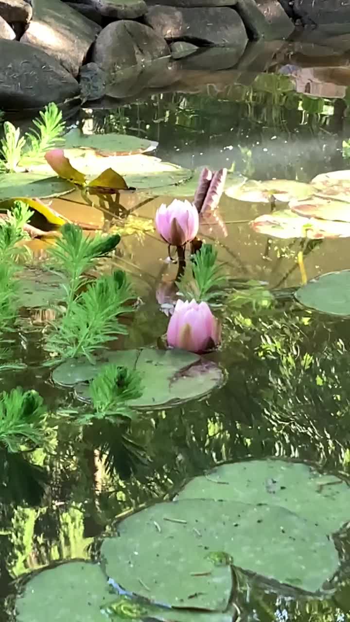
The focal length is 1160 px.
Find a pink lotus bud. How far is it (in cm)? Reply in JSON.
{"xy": [193, 327], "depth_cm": 123.6}
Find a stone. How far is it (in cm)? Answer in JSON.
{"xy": [199, 24], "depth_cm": 365.3}
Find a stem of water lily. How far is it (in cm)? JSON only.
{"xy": [181, 262], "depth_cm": 147.6}
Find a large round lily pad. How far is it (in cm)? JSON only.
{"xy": [209, 547], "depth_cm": 99.4}
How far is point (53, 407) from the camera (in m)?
1.17
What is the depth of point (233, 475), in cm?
107.7
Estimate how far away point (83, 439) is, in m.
1.13
